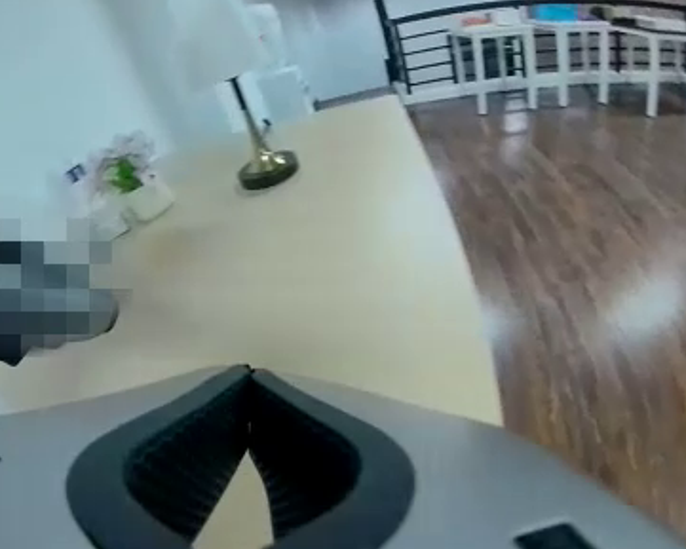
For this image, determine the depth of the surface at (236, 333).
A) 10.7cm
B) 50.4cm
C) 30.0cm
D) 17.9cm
C) 30.0cm
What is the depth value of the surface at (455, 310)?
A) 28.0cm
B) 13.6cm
A) 28.0cm
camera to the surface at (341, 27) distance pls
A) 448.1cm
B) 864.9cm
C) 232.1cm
A) 448.1cm
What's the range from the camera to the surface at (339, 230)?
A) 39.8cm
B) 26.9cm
A) 39.8cm
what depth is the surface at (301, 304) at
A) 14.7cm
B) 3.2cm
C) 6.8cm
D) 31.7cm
D) 31.7cm
